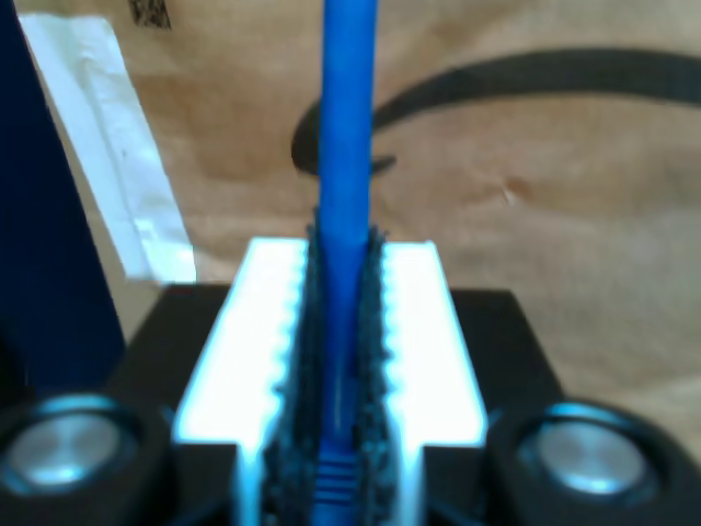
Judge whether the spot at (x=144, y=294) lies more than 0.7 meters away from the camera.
no
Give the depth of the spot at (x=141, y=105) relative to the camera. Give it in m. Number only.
0.338
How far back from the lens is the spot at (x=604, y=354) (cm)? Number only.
40.0
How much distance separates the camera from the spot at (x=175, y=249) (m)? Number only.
0.393
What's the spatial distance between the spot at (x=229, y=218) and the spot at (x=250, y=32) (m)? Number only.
0.108
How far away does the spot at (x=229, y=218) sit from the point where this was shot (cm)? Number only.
37.3
